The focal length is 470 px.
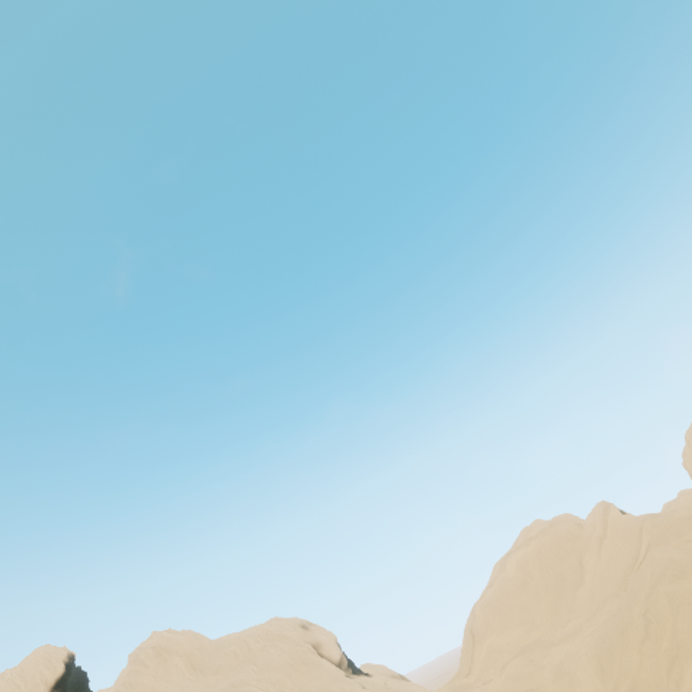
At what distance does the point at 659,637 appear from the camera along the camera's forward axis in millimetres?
13802

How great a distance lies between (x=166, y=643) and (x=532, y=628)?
3023 inches

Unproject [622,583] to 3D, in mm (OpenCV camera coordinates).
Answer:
(9653, 8295, 17571)

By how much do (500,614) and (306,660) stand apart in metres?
58.6

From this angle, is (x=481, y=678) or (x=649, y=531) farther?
(x=481, y=678)

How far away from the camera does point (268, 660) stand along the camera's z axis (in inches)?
2725

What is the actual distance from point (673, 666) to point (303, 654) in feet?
223

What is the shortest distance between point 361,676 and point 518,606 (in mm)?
64891

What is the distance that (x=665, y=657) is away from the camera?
13.4m

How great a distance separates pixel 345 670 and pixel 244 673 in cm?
1509

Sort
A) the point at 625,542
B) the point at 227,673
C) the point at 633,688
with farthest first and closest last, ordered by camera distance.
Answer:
the point at 227,673 → the point at 625,542 → the point at 633,688

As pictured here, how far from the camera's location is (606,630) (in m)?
15.4

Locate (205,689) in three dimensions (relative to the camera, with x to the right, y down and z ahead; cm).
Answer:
(-2057, 4894, 6867)

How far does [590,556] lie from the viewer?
1907 cm

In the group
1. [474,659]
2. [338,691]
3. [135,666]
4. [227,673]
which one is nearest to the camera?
[474,659]

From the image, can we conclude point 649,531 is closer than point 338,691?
Yes

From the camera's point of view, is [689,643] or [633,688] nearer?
[689,643]

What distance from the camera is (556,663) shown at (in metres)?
17.1

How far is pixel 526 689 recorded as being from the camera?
1745 centimetres

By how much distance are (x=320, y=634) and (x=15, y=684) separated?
50358 mm

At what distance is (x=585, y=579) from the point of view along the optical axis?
19.1m

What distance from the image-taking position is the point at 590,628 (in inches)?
663

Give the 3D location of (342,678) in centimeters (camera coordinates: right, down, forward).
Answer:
(-94, 4383, 6470)
